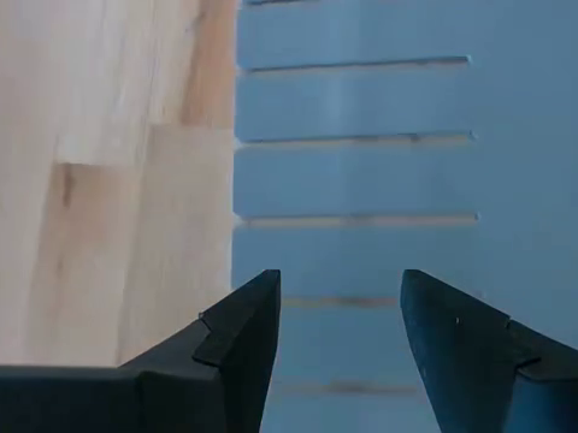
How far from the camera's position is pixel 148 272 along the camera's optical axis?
0.545ft

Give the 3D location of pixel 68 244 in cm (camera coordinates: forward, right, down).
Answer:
(17.2, -9.6, 1.2)

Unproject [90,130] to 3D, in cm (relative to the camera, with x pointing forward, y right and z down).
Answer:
(18.0, -9.0, -3.9)

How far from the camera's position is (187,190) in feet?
0.56

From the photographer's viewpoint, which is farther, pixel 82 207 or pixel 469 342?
pixel 82 207

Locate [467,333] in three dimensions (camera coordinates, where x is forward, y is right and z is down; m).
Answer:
(0.071, 0.033, 0.022)

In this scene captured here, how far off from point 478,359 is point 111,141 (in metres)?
0.17

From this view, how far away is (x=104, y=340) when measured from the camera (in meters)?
0.16

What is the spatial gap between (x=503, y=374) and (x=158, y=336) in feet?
0.45

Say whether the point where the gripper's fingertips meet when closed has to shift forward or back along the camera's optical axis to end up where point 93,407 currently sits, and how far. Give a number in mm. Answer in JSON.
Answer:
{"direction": "back", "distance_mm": 73}

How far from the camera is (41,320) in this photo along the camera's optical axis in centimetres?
16.8

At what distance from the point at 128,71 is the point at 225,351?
0.16 metres

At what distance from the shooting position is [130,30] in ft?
0.61

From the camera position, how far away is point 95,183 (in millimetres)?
176

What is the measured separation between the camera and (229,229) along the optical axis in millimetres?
165

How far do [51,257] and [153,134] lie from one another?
0.229ft

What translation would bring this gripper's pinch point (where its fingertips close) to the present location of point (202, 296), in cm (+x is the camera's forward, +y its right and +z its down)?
(5.3, -5.0, 1.3)

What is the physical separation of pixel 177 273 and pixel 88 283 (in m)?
0.04

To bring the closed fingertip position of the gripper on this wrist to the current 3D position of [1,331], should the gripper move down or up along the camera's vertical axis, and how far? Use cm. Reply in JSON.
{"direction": "down", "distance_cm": 2.9}

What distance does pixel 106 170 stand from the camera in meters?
0.18

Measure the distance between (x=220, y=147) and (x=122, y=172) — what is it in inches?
1.79

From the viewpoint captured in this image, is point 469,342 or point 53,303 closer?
point 469,342

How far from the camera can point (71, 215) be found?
174mm

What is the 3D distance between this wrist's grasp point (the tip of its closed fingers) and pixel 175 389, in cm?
7.3
